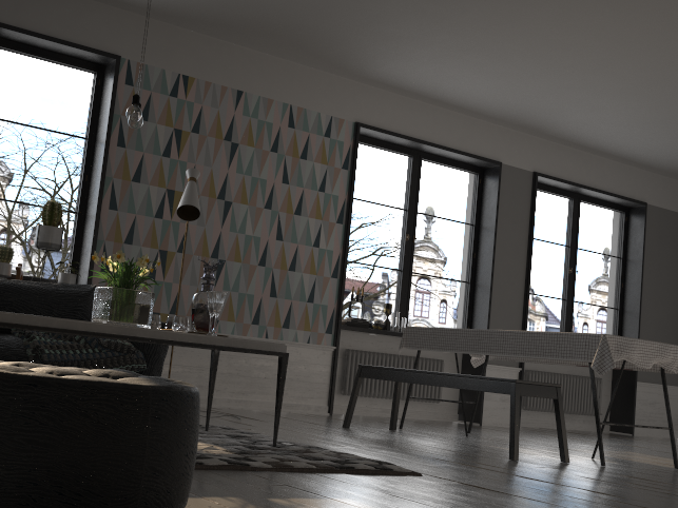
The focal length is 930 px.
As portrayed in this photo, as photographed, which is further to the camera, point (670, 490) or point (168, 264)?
point (168, 264)

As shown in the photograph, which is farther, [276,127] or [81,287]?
[276,127]

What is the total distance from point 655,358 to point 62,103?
1409 inches

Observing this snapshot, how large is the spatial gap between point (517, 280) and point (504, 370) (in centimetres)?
92

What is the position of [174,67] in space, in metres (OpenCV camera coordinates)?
(-1.32, -1.49, 7.42)

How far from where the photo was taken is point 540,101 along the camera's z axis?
8.57m

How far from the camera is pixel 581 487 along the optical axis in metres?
4.24

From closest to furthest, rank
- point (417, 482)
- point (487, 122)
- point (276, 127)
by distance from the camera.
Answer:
point (417, 482)
point (276, 127)
point (487, 122)

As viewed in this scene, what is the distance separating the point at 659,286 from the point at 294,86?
525cm

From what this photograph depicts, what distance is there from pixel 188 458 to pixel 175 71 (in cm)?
550

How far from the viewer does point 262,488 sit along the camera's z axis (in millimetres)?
3104

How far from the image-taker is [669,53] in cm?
708

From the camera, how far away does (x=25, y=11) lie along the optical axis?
674 cm

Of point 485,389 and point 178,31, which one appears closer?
point 485,389

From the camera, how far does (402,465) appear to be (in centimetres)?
441

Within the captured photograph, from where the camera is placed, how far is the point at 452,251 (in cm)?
5057

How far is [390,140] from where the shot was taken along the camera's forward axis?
8.83 m

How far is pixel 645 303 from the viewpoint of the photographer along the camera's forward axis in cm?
1071

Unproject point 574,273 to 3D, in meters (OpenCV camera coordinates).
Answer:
(2.57, 0.21, 10.33)

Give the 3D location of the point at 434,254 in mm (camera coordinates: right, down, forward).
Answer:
(5085, 23, 49835)

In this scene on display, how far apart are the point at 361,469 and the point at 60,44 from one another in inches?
175

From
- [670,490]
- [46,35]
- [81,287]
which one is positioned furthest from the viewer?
[46,35]

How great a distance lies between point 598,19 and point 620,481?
3.33 m
